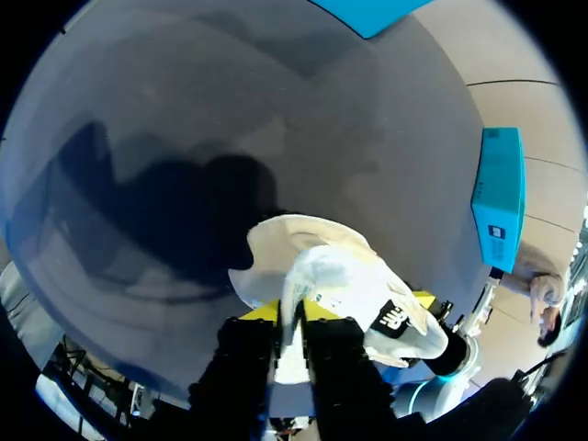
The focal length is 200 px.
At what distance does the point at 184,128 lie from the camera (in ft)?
0.448

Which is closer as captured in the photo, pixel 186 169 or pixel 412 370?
pixel 186 169

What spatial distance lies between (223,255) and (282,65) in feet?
0.654

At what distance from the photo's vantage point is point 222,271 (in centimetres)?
17.4

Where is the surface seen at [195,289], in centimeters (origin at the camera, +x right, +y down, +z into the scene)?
(-9.6, 6.4, 16.8)

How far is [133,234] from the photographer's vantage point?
0.139 m

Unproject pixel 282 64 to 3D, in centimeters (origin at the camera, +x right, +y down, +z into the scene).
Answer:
(-1.0, -16.3, 14.8)

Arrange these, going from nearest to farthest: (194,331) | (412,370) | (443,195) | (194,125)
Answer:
(194,125), (194,331), (443,195), (412,370)

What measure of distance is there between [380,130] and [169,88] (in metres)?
0.235

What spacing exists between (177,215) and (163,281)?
0.070 meters

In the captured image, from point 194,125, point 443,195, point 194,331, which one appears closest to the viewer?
point 194,125

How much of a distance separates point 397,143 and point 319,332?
23.5 centimetres

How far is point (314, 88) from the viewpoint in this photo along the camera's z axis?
163 mm

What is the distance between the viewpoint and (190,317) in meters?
0.171

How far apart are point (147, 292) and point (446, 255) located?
48.5 cm

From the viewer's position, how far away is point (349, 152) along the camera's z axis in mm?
189

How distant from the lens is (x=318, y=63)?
0.157 metres

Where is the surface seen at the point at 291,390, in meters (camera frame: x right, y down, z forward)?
(-0.001, 0.288, 0.246)

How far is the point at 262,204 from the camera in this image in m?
0.173

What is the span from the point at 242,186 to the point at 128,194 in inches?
4.47

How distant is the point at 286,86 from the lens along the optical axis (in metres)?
0.155

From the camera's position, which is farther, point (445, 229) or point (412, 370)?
point (412, 370)

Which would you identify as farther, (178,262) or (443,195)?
(443,195)
